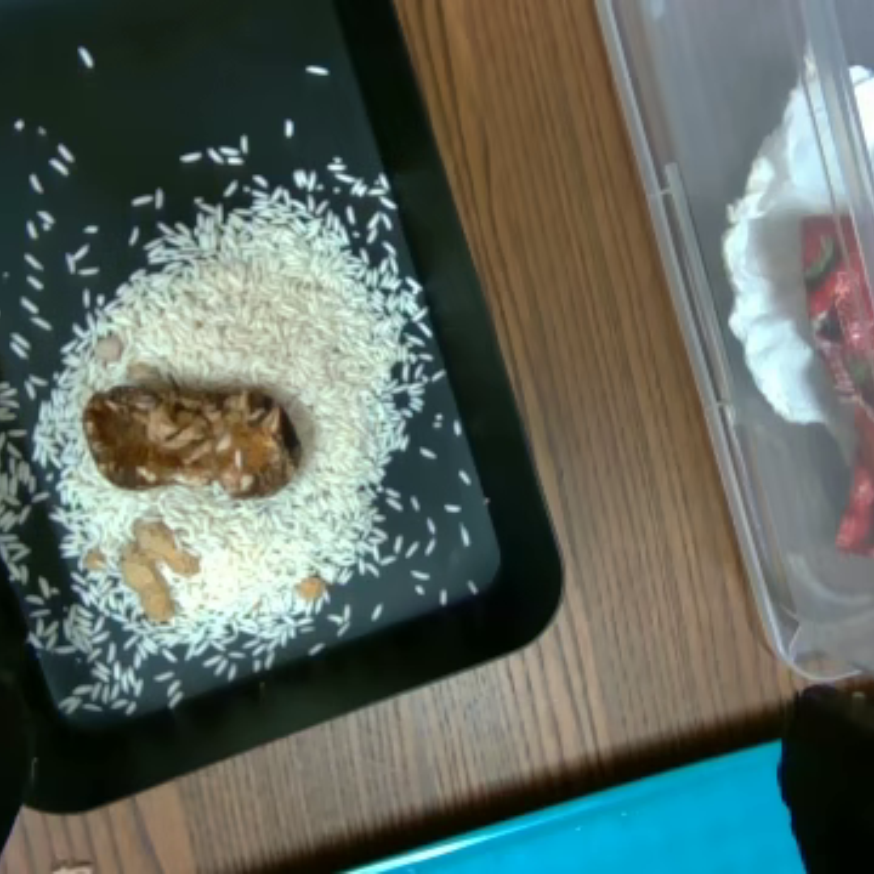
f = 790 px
**Does the shallow black rectangular plastic tray at (457, 292) lie on the left-hand or right-hand side of the gripper?**
right

**How much does the wrist need to advance for the fingertips to be even with the shallow black rectangular plastic tray at (457, 292) in m? Leave out the unit.**
0.195

